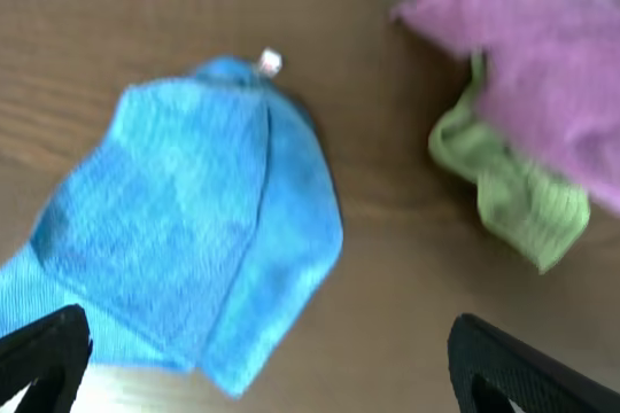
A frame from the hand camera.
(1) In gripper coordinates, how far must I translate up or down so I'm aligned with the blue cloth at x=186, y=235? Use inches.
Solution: Shift 2.4in down.
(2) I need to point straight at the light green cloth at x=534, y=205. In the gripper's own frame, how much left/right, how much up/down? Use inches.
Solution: Go 8.3in to the right and 2.0in down.
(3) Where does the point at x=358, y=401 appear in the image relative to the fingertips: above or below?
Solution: In the image, the point at x=358, y=401 is below the fingertips.
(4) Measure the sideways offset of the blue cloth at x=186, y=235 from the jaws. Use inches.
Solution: It comes to 2.3in to the left.
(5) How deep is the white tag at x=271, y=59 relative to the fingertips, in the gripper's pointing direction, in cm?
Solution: About 26.3cm along the axis.
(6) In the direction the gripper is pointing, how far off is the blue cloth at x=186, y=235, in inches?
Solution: It's 6.4in.
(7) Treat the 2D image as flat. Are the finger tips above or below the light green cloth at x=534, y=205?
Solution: The finger tips appear below the light green cloth at x=534, y=205 in the 2D image.
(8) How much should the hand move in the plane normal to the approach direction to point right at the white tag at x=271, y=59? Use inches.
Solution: It's 0.1in to the right and 2.1in up.
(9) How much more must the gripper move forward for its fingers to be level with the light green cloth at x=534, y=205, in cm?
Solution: 19.5cm along the approach axis.
